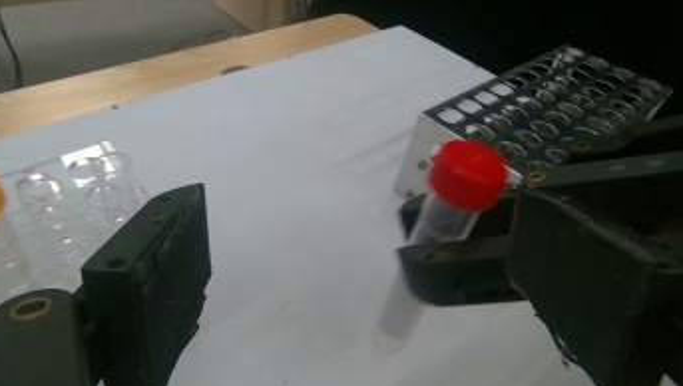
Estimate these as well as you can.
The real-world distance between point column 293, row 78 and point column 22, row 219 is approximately 31.4 cm.
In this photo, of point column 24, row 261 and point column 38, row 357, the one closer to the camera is point column 38, row 357.
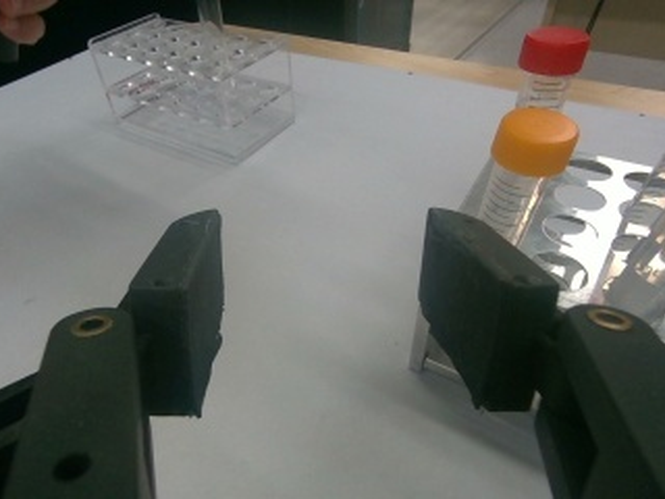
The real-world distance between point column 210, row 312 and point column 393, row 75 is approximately 42.8 cm.
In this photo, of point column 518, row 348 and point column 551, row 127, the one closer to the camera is point column 518, row 348.
